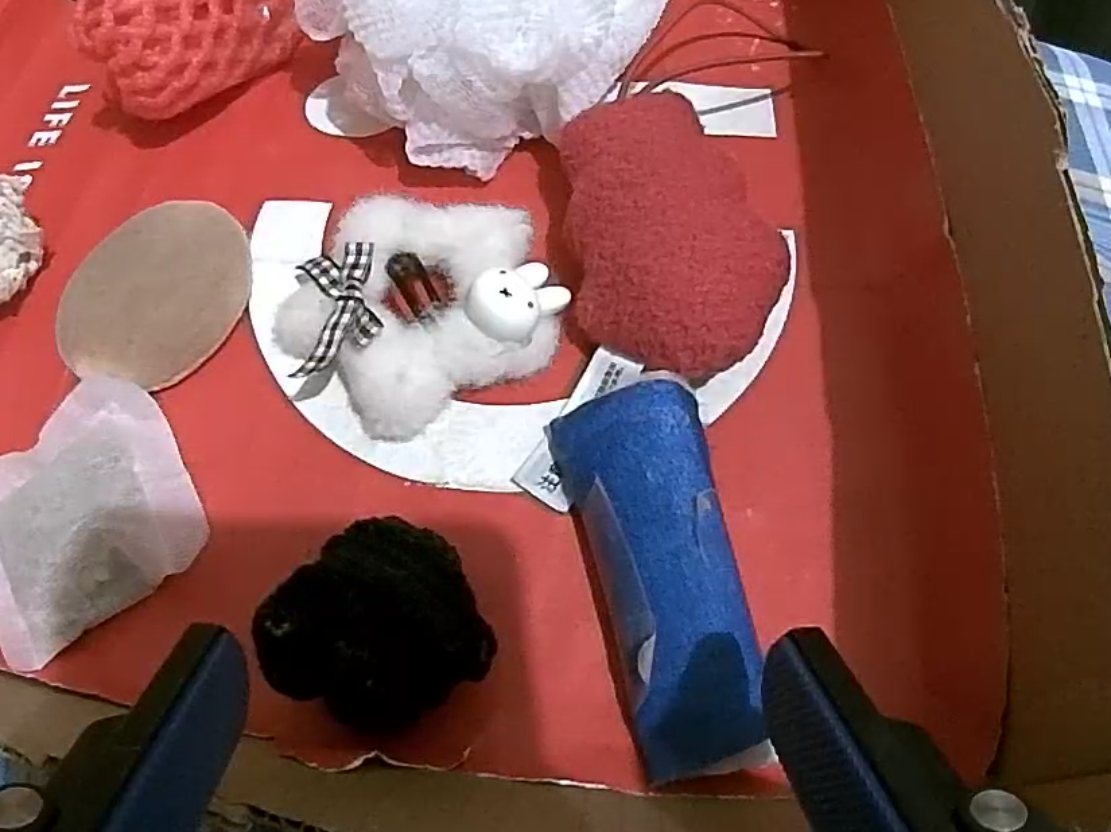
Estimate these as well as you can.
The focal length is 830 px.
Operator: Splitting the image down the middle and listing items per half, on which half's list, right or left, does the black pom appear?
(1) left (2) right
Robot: (1)
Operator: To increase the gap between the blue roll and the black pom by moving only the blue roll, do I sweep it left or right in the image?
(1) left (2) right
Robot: (2)
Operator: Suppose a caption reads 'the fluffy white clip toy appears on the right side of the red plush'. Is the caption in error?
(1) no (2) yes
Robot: (2)
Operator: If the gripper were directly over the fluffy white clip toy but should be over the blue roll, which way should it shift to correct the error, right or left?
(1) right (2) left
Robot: (1)
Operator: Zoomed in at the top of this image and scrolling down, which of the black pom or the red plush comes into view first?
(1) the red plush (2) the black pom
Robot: (1)
